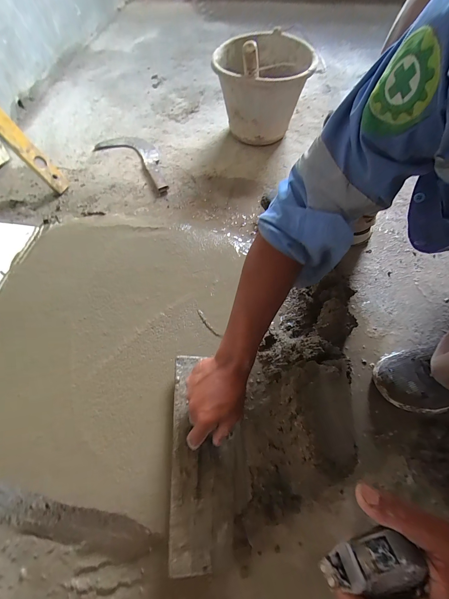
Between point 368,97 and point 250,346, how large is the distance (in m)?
0.303

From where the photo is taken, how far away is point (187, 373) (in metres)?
0.471

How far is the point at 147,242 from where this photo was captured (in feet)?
2.143

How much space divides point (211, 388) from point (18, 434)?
36.5 centimetres

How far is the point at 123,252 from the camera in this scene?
25.40 inches

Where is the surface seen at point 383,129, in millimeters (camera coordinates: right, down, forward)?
(141, -150, 229)

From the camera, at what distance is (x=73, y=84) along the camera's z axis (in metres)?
1.076

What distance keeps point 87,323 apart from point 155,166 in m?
0.539

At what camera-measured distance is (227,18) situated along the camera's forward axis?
1.359m

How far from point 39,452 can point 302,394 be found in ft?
1.477

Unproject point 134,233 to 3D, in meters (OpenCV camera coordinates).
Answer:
(-0.227, -0.166, 0.667)

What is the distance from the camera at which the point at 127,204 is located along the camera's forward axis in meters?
0.767

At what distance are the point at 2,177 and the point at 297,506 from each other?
1181mm

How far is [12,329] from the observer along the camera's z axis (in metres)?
0.557

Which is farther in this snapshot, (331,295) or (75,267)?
(75,267)

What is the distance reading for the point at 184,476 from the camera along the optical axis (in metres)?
0.394

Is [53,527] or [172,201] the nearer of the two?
[53,527]

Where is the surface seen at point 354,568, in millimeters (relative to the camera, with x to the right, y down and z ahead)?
(101, 208, 198)

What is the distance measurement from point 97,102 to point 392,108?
1169 millimetres

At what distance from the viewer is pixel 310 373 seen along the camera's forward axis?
0.376 m

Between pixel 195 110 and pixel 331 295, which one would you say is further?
pixel 195 110

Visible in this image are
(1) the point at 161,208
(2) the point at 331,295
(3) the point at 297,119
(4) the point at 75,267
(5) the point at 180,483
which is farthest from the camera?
(3) the point at 297,119

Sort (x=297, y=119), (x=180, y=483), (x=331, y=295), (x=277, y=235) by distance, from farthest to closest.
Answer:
(x=297, y=119) > (x=331, y=295) > (x=180, y=483) > (x=277, y=235)
